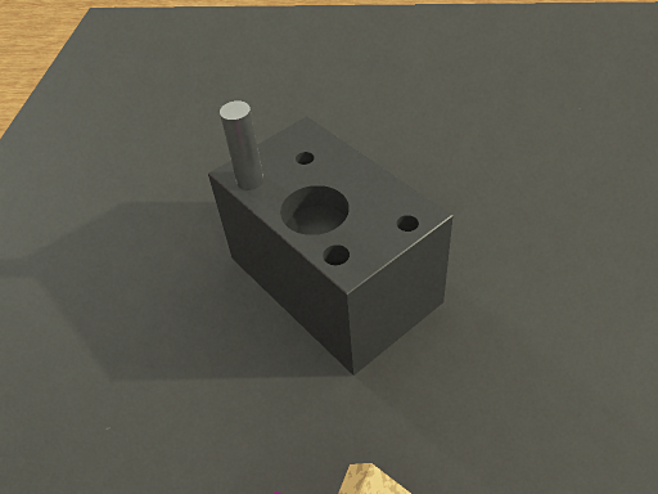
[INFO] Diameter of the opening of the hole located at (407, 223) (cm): 1
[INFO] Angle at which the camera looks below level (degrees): 49
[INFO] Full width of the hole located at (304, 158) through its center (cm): 1
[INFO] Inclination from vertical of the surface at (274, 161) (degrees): 90
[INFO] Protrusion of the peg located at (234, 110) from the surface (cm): 4
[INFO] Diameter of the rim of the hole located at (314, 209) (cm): 3
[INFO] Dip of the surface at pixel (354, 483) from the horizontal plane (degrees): 46
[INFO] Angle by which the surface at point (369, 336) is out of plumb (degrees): 0
